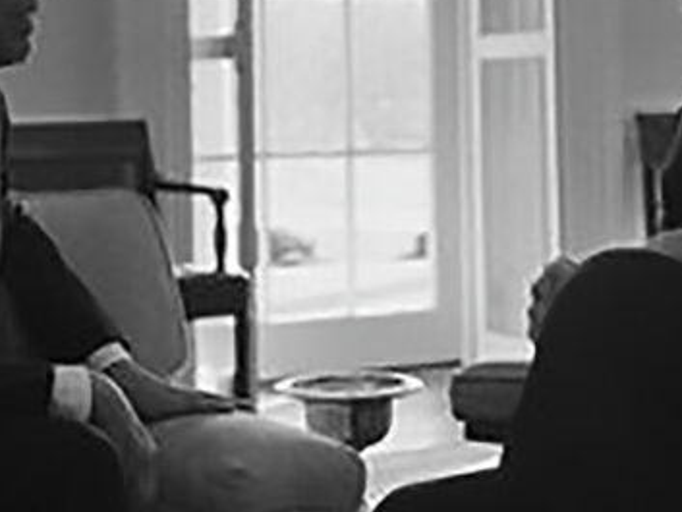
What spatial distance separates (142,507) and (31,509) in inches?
17.1

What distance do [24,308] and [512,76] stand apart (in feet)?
13.8

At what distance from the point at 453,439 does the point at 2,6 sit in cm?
357

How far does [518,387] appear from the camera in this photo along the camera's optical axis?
6.95ft

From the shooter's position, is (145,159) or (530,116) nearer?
(145,159)

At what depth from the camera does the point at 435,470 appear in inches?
203

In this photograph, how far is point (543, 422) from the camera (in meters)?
1.67

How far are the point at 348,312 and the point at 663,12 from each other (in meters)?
1.40

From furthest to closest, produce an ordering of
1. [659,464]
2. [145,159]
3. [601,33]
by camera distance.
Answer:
[601,33] > [145,159] > [659,464]

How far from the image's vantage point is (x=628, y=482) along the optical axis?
1.62 metres

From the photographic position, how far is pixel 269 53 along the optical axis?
6.35 meters

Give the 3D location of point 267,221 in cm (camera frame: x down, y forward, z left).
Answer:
(-11, 637, 23)

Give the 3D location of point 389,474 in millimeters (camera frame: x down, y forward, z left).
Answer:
(540, 5070, -121)

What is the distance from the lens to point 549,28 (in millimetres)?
6215

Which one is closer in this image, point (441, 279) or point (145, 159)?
point (145, 159)

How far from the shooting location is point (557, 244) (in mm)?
6262

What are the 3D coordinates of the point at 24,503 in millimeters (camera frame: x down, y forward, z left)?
(222, 1865, 285)

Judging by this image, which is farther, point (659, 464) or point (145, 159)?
point (145, 159)

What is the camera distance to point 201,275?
185 inches

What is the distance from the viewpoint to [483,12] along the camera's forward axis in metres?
6.52

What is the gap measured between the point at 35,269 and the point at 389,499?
55cm

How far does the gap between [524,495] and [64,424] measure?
0.49m

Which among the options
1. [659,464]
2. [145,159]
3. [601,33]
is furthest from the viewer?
[601,33]
